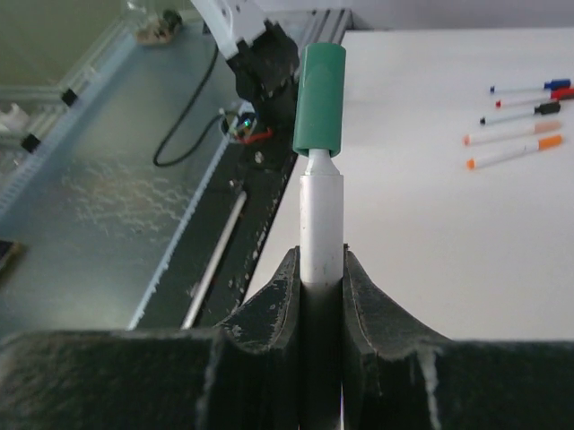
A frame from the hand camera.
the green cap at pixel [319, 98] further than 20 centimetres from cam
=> no
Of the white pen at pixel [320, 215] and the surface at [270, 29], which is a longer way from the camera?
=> the surface at [270, 29]
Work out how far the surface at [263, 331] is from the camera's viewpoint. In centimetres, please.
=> 7.8 centimetres
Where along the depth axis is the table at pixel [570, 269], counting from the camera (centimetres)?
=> 37.8 centimetres
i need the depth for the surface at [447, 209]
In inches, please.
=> 18.0 inches
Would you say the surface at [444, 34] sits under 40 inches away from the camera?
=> yes
